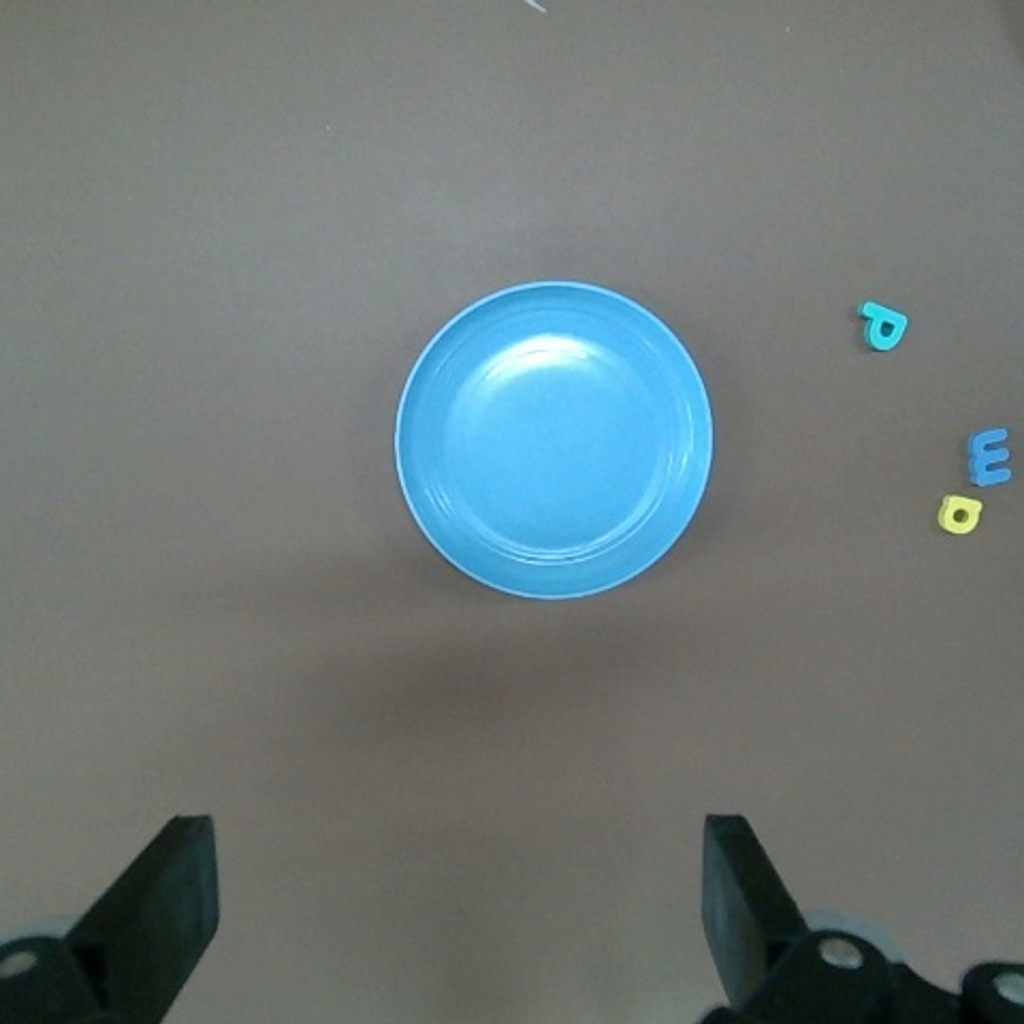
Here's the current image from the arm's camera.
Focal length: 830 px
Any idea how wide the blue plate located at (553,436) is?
About 196 mm

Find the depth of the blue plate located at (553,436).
About 532 mm

